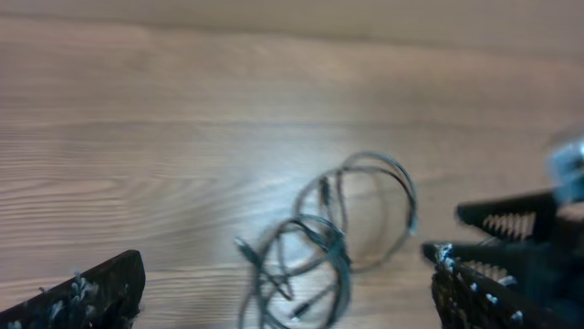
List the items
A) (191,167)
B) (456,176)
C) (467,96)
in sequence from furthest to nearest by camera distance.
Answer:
(467,96)
(456,176)
(191,167)

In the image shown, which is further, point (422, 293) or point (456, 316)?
point (422, 293)

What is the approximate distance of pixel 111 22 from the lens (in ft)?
1.520

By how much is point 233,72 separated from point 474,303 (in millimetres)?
469

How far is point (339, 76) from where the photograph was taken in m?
0.516

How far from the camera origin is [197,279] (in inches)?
15.62

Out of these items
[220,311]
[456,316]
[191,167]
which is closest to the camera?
[456,316]

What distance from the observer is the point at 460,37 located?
55.3cm

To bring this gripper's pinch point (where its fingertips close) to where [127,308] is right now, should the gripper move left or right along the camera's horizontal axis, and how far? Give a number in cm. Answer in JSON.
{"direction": "left", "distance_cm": 4.7}

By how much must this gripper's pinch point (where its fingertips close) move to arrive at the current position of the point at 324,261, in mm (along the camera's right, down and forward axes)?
(47, 107, 337)

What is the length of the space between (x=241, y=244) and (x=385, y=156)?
0.270 meters

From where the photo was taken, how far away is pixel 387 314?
0.429 m

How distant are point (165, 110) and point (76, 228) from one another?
7.84 inches

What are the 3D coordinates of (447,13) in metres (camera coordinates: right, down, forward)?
(0.258, -0.253, 0.491)

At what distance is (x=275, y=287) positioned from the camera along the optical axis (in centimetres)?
41.2

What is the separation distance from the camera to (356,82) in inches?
20.42

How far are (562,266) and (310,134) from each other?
0.350 metres

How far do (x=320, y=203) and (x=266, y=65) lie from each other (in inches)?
9.63

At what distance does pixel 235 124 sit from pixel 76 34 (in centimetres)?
28.1

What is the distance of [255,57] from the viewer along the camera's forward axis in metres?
0.496

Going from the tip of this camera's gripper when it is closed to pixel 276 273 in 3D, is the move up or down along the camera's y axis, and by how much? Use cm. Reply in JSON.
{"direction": "down", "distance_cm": 11.9}

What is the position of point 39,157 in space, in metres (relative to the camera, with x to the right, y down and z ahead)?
(-0.345, -0.010, 0.399)

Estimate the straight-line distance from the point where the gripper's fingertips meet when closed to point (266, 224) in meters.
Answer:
0.342

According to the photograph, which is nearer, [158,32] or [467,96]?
[158,32]

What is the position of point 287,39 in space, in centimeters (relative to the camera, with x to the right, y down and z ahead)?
(-0.9, -21.8, 51.6)

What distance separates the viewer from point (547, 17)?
0.515 metres

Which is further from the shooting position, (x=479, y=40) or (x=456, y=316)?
(x=479, y=40)
